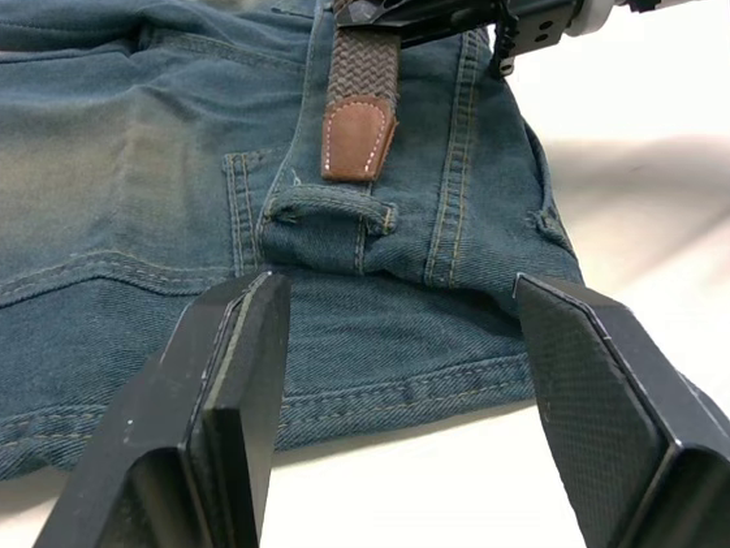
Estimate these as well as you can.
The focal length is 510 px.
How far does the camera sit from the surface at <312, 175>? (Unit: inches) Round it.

9 inches

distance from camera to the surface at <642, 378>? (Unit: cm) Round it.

6 centimeters

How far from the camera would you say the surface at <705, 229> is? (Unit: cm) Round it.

25 centimeters

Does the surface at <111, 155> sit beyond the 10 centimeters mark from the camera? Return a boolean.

True

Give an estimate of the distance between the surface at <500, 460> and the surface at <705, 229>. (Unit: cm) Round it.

17 centimeters

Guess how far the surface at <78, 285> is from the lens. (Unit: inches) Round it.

8 inches

